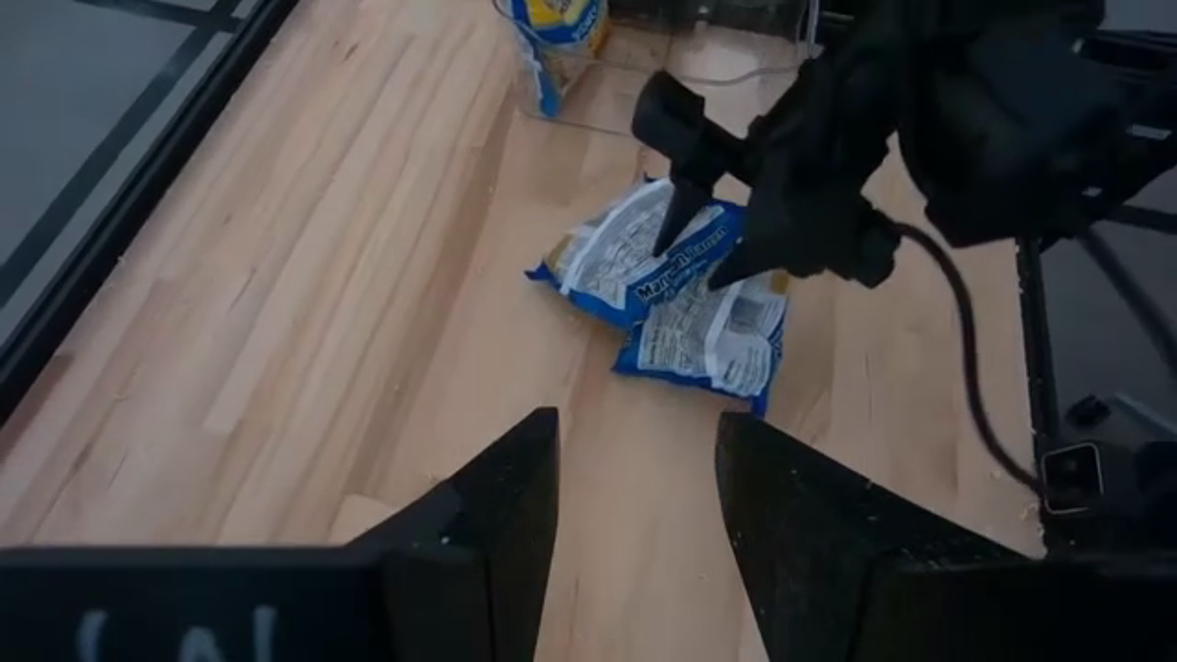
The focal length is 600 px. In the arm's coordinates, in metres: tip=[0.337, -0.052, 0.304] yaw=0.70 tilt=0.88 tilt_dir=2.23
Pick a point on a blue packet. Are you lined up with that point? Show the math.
Blue packet: at (602, 267)
Where the gripper would land if it went straight down: (584, 613)
Gap right in the image ≈ 0.009 m
Gap up in the image ≈ 0.229 m
Image right, in the arm's axes = (cos(yaw), sin(yaw)) = (cos(0.70), sin(0.70)) = (0.765, 0.644)
Image up, in the arm's axes = (-sin(yaw), cos(yaw)) = (-0.644, 0.765)
Move = gap right × image right + gap up × image up = 0.009 × (0.765, 0.644) + 0.229 × (-0.644, 0.765) = (-0.141, 0.181) m
New position = tip + move = (0.337, -0.052) + (-0.141, 0.181) = (0.196, 0.129) m
Length of the move = √((-0.141)² + 0.181²) = 0.229 m
Lined up (within 0.02 m)? 0.229 ≥ 0.02, so no
